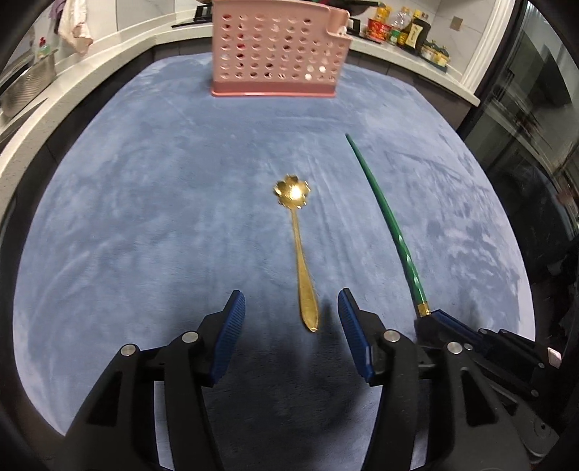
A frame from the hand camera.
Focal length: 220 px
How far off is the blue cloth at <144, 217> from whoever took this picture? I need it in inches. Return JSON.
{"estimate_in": 6.1}
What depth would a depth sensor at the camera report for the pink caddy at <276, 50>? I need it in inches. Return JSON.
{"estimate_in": 8.2}
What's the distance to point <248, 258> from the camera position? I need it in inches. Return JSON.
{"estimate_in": 6.0}
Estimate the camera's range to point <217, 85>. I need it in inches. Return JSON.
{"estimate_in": 9.5}
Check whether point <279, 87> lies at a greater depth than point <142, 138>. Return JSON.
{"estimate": true}
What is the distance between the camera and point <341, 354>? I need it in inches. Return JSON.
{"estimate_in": 5.1}
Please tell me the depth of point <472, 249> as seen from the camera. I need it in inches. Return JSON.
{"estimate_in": 7.6}
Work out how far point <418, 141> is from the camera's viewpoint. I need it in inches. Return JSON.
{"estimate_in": 11.0}
